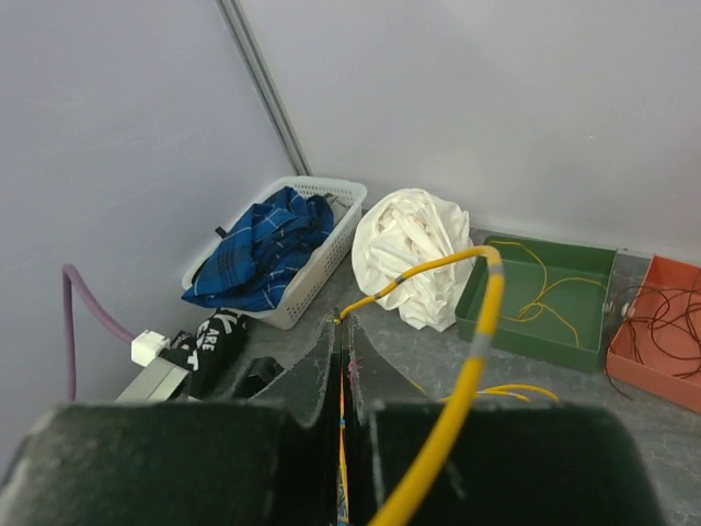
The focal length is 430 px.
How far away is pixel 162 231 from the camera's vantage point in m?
0.792

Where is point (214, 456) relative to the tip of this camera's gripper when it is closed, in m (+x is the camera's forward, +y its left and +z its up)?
(-0.118, 0.008, 0.006)

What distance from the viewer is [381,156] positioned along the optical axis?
87.2cm

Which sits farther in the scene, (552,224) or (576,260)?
(552,224)

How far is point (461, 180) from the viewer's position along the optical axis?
807mm

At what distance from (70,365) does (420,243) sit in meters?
0.623

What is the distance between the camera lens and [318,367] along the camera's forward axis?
9.5 cm

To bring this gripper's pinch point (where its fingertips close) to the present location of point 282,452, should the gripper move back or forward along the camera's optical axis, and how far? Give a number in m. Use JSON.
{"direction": "back", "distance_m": 0.112}

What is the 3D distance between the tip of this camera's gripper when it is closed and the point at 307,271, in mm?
588

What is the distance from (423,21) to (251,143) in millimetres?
440

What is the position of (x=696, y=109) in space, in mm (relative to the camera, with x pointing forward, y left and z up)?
(522, -428, 191)

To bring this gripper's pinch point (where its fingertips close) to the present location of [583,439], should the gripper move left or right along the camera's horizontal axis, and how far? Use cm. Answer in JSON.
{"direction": "right", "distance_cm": 2.0}

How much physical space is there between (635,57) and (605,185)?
0.198 meters

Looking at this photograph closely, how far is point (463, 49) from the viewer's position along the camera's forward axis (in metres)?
0.623

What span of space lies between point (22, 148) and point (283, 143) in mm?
506

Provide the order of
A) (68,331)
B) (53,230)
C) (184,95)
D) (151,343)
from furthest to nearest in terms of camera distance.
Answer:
(184,95) → (68,331) → (53,230) → (151,343)

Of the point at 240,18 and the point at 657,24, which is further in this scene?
the point at 240,18

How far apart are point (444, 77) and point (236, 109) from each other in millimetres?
423

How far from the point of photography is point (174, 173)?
78.4cm

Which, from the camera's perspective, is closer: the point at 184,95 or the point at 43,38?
the point at 43,38

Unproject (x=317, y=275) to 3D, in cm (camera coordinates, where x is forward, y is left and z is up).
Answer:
(79.7, 5.8, -2.2)

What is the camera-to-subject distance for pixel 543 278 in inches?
27.80

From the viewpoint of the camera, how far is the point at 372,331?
2.430 ft

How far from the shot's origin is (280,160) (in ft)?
3.253

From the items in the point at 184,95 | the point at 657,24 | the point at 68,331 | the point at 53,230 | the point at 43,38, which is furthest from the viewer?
the point at 184,95

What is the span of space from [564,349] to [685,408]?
0.488 feet

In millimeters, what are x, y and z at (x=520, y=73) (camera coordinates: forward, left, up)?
(605, -246, 271)
